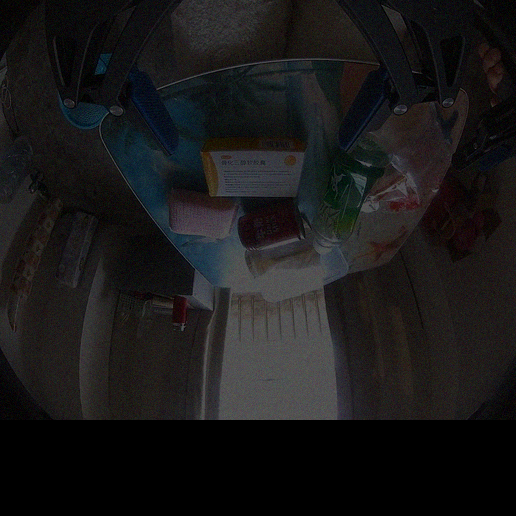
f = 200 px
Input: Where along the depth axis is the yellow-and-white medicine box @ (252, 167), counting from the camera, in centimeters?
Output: approximately 22.8 centimetres
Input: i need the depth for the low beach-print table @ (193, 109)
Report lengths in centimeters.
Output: approximately 20.0 centimetres
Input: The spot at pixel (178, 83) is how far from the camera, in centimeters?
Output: approximately 17.5 centimetres
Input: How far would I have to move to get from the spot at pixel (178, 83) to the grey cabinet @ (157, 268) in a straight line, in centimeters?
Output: approximately 109.1 centimetres
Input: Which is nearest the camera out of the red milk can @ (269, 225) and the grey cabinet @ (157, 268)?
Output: the red milk can
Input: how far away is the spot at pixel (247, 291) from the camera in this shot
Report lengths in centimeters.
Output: approximately 201.6 centimetres
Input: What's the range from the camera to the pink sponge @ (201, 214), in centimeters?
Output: approximately 28.7 centimetres
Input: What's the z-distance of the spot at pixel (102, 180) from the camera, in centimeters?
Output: approximately 81.9 centimetres
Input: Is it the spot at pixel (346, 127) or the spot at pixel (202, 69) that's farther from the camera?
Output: the spot at pixel (202, 69)
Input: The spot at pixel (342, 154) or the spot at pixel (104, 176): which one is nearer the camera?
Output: the spot at pixel (342, 154)
